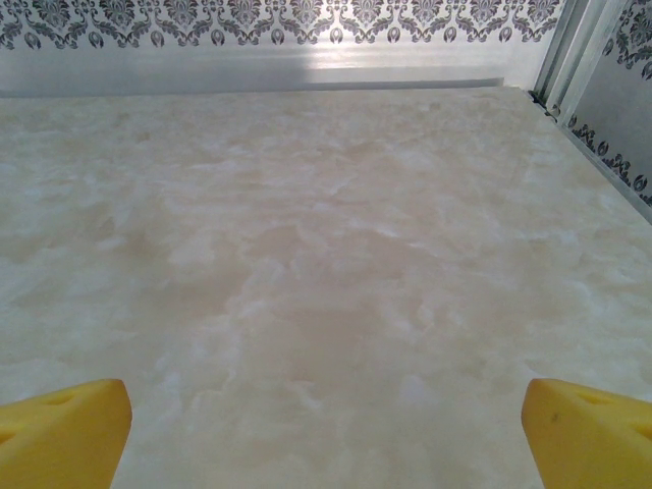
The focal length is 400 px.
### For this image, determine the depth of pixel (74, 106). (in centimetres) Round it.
Maybe 38 centimetres.

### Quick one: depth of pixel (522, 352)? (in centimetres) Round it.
Looks like 20 centimetres.

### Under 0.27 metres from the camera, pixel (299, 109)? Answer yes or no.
no

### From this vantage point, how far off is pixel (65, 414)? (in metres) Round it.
About 0.07 metres from the camera.

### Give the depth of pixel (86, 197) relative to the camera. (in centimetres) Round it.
Estimated at 28 centimetres.

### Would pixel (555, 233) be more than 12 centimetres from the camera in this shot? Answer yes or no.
yes

